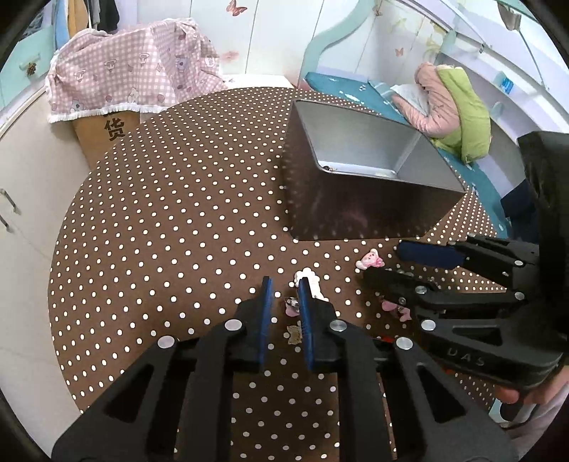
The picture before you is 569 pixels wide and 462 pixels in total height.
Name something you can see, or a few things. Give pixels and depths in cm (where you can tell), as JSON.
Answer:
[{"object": "small white-and-pink charm", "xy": [310, 282]}, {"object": "pink checked cloth", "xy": [131, 82], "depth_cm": 49.1}, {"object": "round table", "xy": [170, 220], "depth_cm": 15.4}]

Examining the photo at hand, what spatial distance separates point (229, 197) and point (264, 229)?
0.138ft

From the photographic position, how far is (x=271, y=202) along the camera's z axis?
180mm

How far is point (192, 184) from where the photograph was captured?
0.579 ft

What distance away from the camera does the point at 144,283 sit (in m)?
0.123

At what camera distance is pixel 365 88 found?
4.152ft

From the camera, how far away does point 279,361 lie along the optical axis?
4.48 inches

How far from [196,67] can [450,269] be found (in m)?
1.246

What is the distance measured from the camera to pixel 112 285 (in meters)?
0.115

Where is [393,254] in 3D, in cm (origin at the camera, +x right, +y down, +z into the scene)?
(9.4, 2.3, 17.2)

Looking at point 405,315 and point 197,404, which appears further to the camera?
point 405,315

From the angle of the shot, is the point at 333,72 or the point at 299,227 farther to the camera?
the point at 333,72

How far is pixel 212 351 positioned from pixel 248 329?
0.064 feet

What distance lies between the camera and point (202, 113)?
0.248 meters

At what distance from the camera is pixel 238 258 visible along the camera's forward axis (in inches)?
5.80

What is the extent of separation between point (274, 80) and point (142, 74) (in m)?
0.904

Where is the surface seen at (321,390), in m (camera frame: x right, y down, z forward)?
(0.023, 0.100, 0.106)

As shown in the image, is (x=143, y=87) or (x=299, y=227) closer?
(x=299, y=227)
